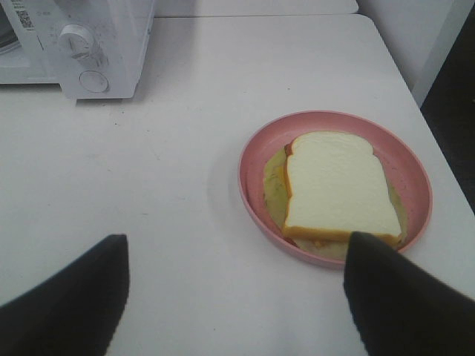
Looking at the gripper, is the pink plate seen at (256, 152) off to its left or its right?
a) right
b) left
a) right
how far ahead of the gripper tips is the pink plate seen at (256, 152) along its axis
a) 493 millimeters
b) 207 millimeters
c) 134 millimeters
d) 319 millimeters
d) 319 millimeters
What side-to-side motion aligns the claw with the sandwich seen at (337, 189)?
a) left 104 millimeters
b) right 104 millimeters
b) right 104 millimeters
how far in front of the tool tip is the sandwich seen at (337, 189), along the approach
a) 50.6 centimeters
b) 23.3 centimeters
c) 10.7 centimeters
b) 23.3 centimeters
